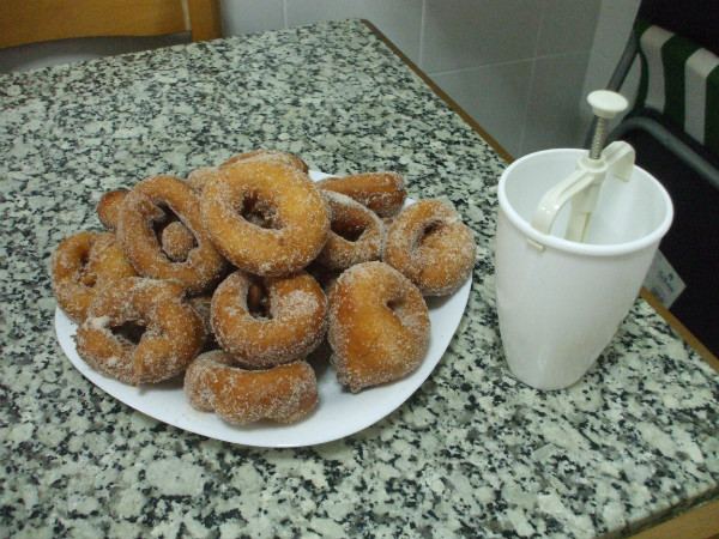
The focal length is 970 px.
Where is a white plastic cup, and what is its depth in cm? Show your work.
Location: (569, 273)
Opposite edges: (533, 386), (584, 151)
Span in the image = √((584 − 533)² + (386 − 151)²) = 240 px
Actual span ≈ 14.5 cm
Depth = focal length × actual span ÷ span in the image = 970 × 14.5 ÷ 240 = 58.6 cm
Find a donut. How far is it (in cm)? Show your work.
Location: (249, 389)
Opposite edges: (185, 382), (316, 397)
Span in the image = √((316 − 185)² + (397 − 382)²) = 132 px
Actual span ≈ 7.8 cm
Depth = focal length × actual span ÷ span in the image = 970 × 7.8 ÷ 132 = 57.3 cm
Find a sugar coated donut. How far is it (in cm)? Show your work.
Location: (376, 326)
Opposite edges: (374, 385), (378, 262)
Span in the image = √((378 − 374)² + (385 − 262)²) = 123 px
Actual span ≈ 7.5 cm
Depth = focal length × actual span ÷ span in the image = 970 × 7.5 ÷ 123 = 59.1 cm
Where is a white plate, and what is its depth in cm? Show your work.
Location: (307, 430)
Opposite edges: (95, 383), (433, 369)
Span in the image = √((433 − 95)² + (383 − 369)²) = 338 px
Actual span ≈ 20.5 cm
Depth = focal length × actual span ÷ span in the image = 970 × 20.5 ÷ 338 = 58.8 cm
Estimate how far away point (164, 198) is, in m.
0.64
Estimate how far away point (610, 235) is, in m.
0.63
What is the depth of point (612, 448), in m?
0.60
